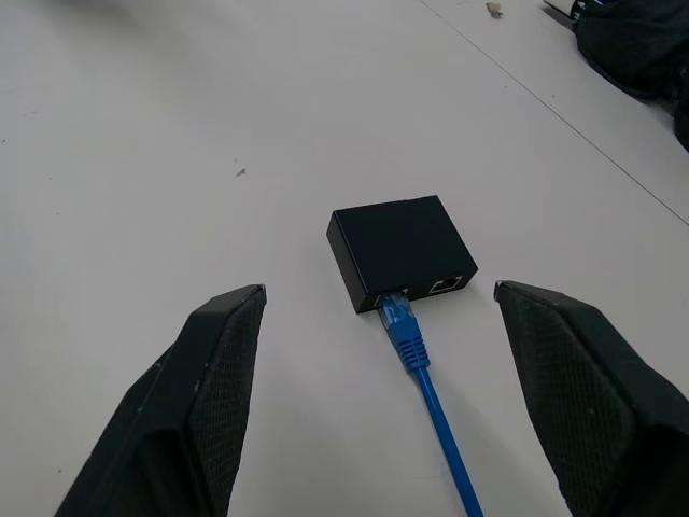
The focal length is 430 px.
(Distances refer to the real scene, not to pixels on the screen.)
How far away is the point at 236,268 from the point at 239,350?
11.3 centimetres

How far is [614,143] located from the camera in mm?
308

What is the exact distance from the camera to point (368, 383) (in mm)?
169

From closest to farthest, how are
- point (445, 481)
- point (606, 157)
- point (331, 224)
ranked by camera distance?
point (445, 481), point (331, 224), point (606, 157)

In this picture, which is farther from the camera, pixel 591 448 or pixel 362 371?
pixel 362 371

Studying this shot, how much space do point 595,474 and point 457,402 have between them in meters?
0.109

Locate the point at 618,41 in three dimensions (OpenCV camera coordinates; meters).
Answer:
(0.224, -0.174, 0.337)

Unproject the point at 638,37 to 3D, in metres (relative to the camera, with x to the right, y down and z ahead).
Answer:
(0.231, -0.170, 0.324)

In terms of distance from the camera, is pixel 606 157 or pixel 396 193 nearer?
pixel 396 193

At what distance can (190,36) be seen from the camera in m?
0.276

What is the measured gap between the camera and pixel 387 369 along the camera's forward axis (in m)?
0.174

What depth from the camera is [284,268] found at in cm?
19.4

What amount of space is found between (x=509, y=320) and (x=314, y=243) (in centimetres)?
12.1

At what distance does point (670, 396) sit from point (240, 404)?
0.069m

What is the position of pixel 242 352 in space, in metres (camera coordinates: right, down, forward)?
(-0.019, 0.018, 0.083)

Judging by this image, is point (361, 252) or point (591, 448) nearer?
point (591, 448)

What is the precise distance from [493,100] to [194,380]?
0.309 metres

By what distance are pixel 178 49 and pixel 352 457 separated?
10.09 inches

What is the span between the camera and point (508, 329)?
99 mm

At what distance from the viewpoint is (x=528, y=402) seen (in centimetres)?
8.8

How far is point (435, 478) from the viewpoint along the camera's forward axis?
15.1 centimetres

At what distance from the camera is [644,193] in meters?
0.280

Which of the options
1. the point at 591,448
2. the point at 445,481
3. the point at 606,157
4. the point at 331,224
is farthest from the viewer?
the point at 606,157
